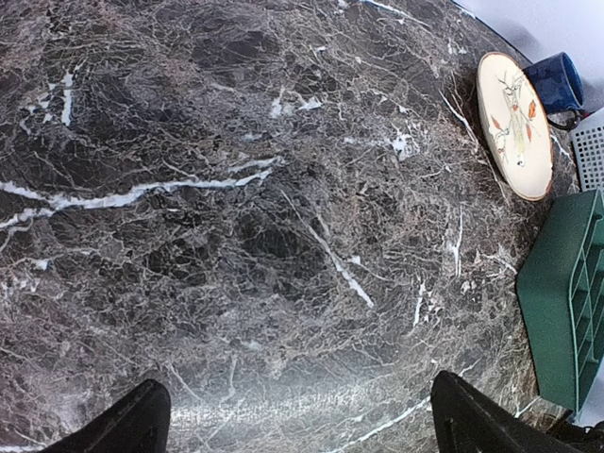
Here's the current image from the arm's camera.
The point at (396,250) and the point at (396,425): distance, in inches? 6.7
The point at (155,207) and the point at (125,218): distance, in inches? 0.8
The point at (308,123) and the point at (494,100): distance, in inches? 10.5
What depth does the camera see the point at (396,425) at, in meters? 0.258
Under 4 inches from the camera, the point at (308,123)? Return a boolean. False
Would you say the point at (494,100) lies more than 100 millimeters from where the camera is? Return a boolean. True
